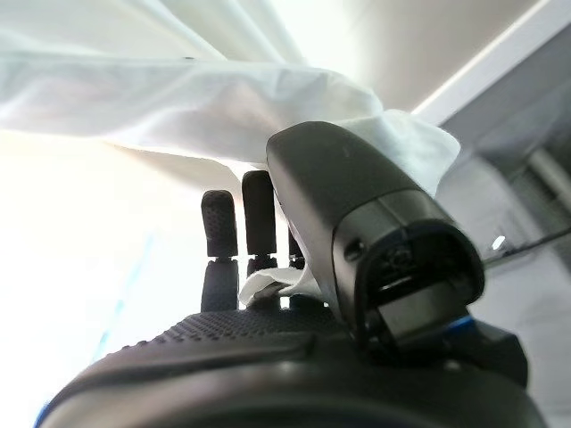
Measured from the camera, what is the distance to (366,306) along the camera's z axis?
2.00 inches

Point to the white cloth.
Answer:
(179, 99)

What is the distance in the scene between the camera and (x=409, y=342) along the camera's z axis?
0.046 meters
